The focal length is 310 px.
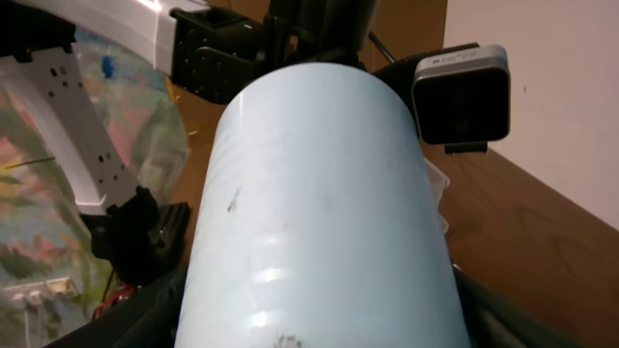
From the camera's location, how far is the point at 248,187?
79mm

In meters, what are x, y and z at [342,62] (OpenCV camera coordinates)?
(0.025, -0.075, 0.214)

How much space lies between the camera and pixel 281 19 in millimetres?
218

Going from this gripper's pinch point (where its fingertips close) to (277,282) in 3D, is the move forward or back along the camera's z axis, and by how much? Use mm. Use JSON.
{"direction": "back", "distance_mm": 34}

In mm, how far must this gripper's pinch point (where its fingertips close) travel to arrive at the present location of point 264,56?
182

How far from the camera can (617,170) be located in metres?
0.487

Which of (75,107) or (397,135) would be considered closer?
(397,135)

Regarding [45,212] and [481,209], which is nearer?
[481,209]

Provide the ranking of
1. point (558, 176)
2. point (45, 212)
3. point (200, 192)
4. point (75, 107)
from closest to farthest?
point (75, 107)
point (558, 176)
point (200, 192)
point (45, 212)

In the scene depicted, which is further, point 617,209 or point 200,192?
point 200,192

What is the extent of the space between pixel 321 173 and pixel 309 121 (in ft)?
0.056

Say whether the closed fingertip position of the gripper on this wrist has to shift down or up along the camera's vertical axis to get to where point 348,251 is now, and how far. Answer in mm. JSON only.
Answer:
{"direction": "up", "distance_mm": 19}

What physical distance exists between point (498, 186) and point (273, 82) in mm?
676

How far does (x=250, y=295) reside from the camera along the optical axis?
0.202 ft

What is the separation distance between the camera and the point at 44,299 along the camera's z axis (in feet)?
3.943

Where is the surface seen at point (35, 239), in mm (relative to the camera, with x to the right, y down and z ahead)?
(-943, 232, 1081)

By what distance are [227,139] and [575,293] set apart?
1.722 ft

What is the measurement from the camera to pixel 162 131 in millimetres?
985

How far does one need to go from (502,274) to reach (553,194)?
0.852ft

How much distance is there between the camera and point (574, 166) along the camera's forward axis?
55.8cm

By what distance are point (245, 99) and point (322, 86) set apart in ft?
0.084

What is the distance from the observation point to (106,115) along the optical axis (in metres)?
0.927

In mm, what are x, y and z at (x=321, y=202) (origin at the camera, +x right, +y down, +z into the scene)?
(3, 7, 71)

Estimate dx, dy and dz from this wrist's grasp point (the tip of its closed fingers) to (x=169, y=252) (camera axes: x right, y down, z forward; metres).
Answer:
(-0.231, 0.100, 0.433)

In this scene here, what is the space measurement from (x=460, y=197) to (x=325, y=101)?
0.613 m

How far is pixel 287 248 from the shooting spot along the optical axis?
0.214 feet

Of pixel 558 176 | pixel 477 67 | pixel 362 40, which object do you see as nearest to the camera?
pixel 477 67
